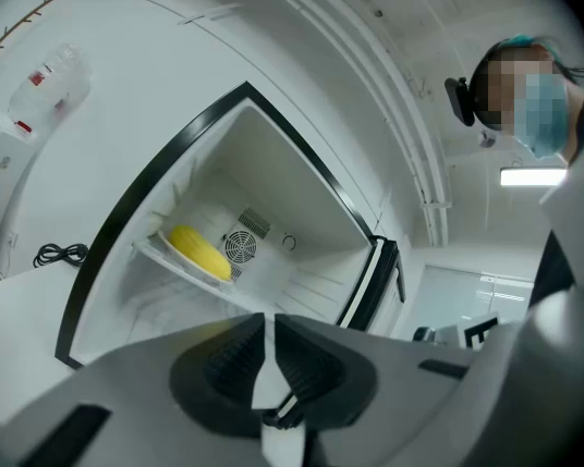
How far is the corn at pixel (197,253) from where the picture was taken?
228 millimeters
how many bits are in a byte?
Eight bits
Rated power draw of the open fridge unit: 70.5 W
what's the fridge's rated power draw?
The fridge's rated power draw is 70.5 W.
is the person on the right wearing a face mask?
Yes, they're wearing a blue face mask.
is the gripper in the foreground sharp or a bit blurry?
A bit blurry
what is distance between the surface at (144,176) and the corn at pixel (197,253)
138 millimeters
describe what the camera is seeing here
A wide-angle view past a gripper into an open white fridge-like compartment with a yellow item on a shelf, with a masked person off to the right.
